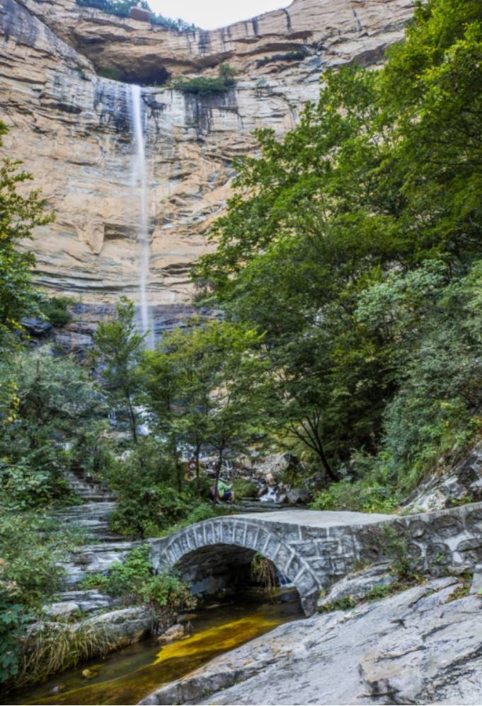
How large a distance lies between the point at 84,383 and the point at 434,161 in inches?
424

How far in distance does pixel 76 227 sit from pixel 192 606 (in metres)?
26.8

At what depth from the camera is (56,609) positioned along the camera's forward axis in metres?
6.29

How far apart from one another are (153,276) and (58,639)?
25.5m

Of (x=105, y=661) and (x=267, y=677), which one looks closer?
(x=267, y=677)

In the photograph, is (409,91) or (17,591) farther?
(409,91)

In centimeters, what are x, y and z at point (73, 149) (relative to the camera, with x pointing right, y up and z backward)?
(-1179, 1436, -3058)

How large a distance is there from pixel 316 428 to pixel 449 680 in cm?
944

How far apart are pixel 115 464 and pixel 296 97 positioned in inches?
1340

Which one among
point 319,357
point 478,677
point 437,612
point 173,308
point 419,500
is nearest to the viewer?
point 478,677

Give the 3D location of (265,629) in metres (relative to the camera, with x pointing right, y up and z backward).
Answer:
(0.33, -3.76, -5.89)

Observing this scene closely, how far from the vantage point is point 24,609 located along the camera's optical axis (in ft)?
17.5

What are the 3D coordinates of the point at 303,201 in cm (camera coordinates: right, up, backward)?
(171, 416, -1192)

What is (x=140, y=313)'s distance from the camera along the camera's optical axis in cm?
2769

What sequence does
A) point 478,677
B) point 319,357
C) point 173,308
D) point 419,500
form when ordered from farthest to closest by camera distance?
point 173,308
point 319,357
point 419,500
point 478,677

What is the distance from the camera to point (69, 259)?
27484 millimetres

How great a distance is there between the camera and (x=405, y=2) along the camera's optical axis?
34188 millimetres

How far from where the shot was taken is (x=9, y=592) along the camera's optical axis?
4988 mm

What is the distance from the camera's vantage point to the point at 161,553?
759 centimetres

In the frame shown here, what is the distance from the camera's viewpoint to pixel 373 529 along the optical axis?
468cm

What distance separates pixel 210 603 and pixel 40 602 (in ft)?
11.3

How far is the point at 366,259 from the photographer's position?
1155 centimetres

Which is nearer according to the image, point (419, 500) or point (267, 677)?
point (267, 677)
